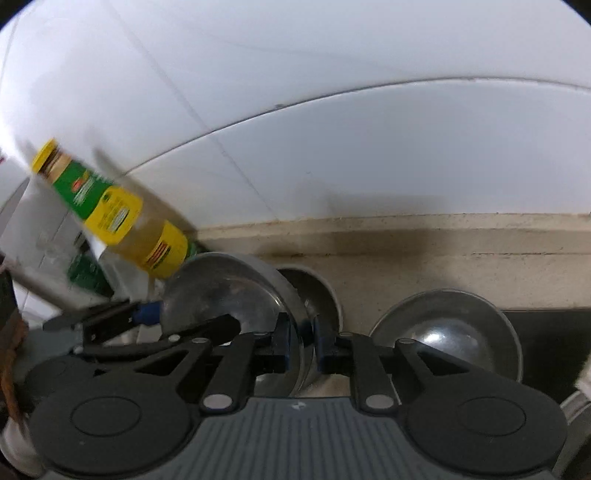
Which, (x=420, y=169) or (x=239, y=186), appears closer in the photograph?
(x=420, y=169)

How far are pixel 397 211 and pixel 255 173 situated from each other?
0.447ft

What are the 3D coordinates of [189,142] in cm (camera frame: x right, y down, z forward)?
(-9.8, -10.5, 22.8)

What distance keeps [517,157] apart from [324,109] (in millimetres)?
158

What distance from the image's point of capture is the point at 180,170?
26.4cm

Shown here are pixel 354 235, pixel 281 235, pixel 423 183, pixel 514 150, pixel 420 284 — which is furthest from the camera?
pixel 281 235

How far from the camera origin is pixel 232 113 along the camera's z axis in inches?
7.62

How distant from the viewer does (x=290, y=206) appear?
0.917 feet

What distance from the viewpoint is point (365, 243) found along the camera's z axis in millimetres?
268

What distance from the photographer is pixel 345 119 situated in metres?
0.180

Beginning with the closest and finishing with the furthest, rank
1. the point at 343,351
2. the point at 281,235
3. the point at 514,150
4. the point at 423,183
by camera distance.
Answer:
the point at 343,351 → the point at 514,150 → the point at 423,183 → the point at 281,235

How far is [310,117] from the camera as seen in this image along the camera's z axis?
0.185m

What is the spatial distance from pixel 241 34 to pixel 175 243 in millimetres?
240

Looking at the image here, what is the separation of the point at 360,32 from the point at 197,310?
0.695 feet

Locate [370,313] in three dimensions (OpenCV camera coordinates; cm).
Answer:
(6.9, 5.3, 24.4)

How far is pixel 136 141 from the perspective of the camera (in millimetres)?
235

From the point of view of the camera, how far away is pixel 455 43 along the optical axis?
10.7cm

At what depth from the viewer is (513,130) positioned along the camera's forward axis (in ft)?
0.456

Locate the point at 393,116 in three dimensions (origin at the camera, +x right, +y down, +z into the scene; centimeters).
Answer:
(6.9, -9.7, 16.8)

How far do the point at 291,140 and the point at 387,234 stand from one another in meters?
0.120

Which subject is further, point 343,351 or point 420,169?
point 420,169

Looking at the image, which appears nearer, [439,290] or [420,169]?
[439,290]

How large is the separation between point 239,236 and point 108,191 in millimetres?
161
